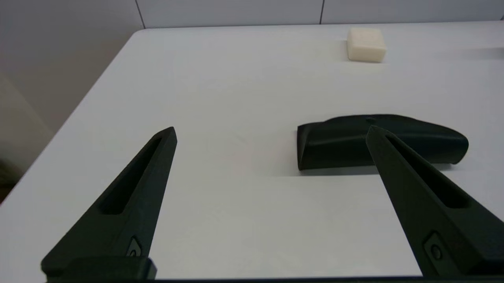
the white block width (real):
6.5 centimetres
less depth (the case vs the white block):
The case
